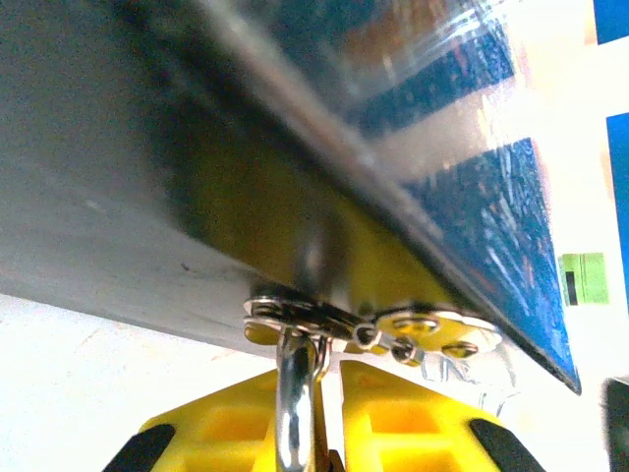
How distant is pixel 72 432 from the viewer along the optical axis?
3.66 inches

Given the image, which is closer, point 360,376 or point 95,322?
point 360,376

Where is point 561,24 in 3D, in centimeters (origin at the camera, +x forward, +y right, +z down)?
(58.8, 37.9, -32.3)

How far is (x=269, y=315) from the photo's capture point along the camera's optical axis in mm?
73

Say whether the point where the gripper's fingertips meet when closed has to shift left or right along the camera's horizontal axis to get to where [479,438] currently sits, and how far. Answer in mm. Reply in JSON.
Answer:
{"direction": "right", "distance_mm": 23}

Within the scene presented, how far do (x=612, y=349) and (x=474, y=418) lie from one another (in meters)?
0.58

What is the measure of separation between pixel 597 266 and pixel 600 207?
0.813 feet

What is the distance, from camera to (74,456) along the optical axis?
3.66 inches

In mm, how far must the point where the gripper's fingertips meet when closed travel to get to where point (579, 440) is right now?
590

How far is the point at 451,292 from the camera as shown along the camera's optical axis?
0.07 meters

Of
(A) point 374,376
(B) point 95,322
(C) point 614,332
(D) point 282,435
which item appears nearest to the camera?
(D) point 282,435

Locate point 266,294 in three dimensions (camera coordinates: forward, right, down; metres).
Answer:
(0.076, -0.010, 0.012)

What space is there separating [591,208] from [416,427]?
1.969 feet

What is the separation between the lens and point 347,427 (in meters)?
0.06

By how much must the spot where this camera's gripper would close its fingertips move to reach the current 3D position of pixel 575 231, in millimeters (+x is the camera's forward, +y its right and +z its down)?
(449, 367, -38)

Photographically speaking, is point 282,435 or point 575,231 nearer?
point 282,435

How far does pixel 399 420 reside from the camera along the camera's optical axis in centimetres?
7.0

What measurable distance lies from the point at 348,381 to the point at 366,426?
0.048ft

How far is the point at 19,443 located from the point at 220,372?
56mm

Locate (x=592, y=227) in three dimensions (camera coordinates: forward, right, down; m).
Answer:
(0.532, 0.385, -0.009)

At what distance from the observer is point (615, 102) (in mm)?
536

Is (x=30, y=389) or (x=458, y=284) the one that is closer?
(x=458, y=284)

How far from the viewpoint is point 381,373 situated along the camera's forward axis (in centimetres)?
8.2

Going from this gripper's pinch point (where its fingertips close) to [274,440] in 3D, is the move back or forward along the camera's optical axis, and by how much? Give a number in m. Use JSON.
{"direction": "back", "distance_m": 0.036}

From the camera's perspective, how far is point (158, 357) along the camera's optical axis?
0.11 metres

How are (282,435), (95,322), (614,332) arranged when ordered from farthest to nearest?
1. (614,332)
2. (95,322)
3. (282,435)

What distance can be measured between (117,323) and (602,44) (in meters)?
0.71
